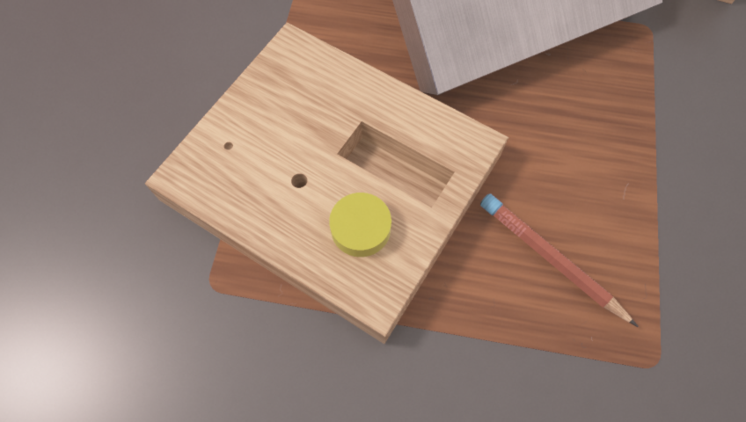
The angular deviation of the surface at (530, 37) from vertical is 48 deg.
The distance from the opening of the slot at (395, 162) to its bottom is 2.0 cm.
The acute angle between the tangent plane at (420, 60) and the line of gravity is 0 deg.
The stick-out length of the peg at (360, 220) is 1.2 cm.
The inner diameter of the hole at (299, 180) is 0.9 cm.
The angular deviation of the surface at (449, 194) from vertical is 90 deg.
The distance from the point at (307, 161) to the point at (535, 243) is 13.8 cm.
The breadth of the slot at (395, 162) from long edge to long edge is 2.6 cm.
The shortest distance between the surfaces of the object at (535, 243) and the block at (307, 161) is 0.5 cm.
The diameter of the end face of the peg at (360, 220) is 3.3 cm.
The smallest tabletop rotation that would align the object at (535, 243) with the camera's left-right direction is 45 deg.
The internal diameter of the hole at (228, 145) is 0.5 cm.
